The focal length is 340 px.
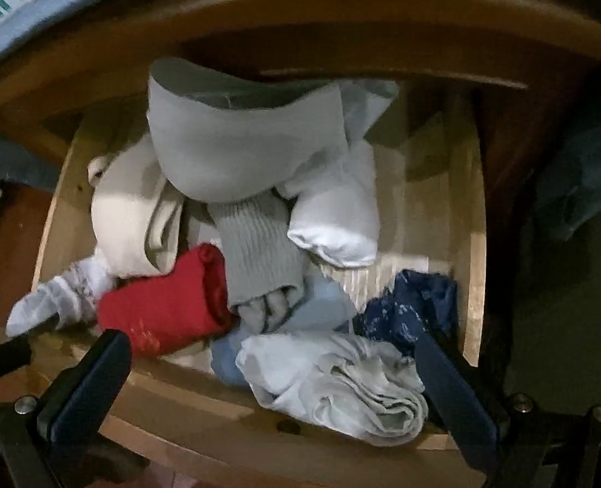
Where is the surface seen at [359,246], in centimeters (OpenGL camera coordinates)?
(4.0, -0.2, -22.4)

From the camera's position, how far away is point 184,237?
247 mm

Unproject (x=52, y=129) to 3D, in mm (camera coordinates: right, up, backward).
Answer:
(-247, 115, -258)

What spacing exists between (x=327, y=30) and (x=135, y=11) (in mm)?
72

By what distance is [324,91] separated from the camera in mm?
132

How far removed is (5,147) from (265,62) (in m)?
0.306

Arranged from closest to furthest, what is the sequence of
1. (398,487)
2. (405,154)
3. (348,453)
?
(398,487) → (348,453) → (405,154)

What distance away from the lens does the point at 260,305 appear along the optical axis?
0.666 feet

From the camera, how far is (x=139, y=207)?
0.213 meters

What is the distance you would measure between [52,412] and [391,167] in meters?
0.272

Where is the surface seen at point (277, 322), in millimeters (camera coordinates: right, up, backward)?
(-14, -50, -208)

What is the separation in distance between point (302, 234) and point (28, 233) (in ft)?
2.991

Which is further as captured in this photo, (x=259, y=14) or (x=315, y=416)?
(x=315, y=416)

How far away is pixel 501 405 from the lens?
66 millimetres

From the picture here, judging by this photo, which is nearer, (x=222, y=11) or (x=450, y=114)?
(x=222, y=11)

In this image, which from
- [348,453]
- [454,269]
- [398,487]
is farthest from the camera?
[454,269]

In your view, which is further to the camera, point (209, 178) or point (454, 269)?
point (454, 269)

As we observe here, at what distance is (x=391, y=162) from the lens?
270mm

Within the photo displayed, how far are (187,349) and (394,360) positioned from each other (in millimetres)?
177

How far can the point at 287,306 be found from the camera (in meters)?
0.209

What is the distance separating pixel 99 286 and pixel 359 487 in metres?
0.251

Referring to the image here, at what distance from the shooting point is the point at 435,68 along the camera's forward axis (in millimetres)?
124

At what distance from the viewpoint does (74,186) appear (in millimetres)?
282
